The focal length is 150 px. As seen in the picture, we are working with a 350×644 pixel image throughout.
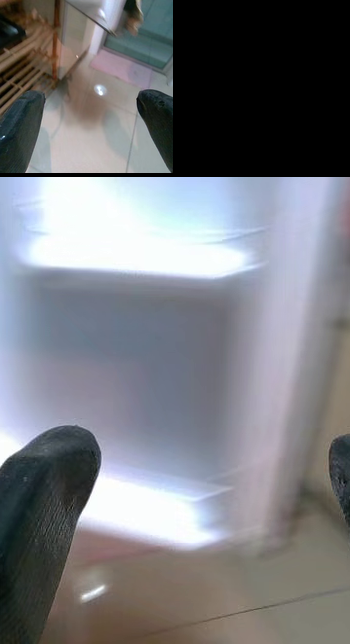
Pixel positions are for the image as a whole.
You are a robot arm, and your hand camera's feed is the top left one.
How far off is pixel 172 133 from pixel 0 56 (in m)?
0.529

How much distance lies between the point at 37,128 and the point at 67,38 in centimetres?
73.3

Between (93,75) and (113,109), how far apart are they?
0.328m

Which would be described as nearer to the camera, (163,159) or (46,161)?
(163,159)

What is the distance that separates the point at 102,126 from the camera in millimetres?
862

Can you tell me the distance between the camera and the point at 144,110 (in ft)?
0.308

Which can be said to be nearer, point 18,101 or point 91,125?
point 18,101

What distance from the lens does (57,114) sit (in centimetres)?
85.9

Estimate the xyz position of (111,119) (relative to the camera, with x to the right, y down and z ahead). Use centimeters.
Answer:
(15.5, 20.3, 90.0)

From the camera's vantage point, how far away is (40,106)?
89mm

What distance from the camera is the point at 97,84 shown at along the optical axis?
1.080m

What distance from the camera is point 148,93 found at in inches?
3.50

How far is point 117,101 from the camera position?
0.996 meters

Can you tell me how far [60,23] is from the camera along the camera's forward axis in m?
0.675

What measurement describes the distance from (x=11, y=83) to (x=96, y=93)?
56.7cm

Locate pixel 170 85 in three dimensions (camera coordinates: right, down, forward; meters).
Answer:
(0.687, -0.010, 1.208)

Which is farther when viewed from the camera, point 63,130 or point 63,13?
point 63,130
